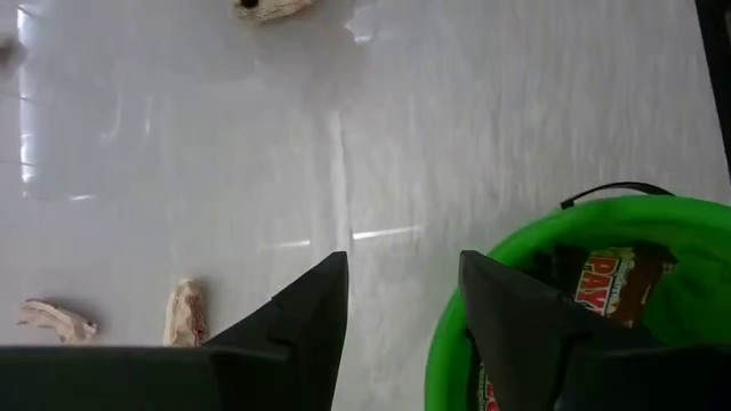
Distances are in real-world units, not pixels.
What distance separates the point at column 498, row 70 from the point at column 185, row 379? roughly 30.6 cm
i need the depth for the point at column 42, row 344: It's roughly 33.8 cm from the lens.
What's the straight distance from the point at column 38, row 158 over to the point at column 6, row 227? ~7.4 cm
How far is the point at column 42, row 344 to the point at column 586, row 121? Straight line: 50.4 cm.
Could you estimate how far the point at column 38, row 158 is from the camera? The depth is 35.6 cm.
